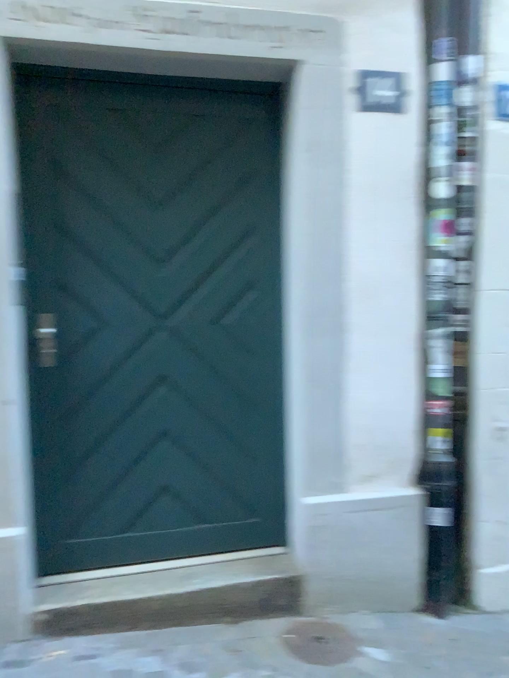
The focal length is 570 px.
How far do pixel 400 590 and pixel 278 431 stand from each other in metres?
0.82

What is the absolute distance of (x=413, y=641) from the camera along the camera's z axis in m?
2.19

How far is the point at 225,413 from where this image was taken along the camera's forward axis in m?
2.44

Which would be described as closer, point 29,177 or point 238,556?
point 29,177

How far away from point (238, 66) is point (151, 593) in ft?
6.79

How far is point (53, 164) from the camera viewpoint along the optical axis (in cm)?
222

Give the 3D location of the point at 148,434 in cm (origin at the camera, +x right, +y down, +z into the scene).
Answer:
(-44, 43, 238)

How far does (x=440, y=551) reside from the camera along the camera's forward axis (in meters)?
2.38

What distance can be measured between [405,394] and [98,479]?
135 cm

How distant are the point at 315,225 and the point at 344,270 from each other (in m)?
0.25

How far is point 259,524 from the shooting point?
248cm

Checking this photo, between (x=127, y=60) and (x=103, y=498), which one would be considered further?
(x=103, y=498)

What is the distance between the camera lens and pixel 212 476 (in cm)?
244

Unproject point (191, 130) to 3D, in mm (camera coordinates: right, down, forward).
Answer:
(-261, -842, 2357)

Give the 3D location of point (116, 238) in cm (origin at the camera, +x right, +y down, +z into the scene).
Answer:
(-56, -38, 231)

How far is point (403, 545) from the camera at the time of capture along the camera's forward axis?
7.71ft

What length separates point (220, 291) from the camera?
2408 millimetres

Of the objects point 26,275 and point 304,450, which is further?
point 304,450

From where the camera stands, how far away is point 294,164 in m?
2.36

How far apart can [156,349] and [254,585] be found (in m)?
1.04

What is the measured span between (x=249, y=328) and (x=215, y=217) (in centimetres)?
49
